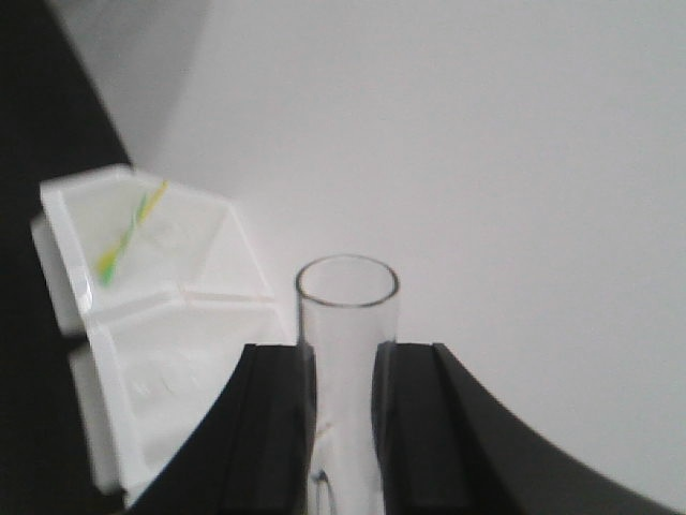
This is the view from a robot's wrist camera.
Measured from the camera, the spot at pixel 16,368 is 0.503 meters away.
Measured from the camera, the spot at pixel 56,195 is 0.521 meters away.
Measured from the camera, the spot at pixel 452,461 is 0.080 meters away.
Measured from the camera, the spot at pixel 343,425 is 0.107 meters away.
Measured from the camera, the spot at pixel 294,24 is 0.680 meters away.
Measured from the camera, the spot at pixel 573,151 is 0.524 meters away.
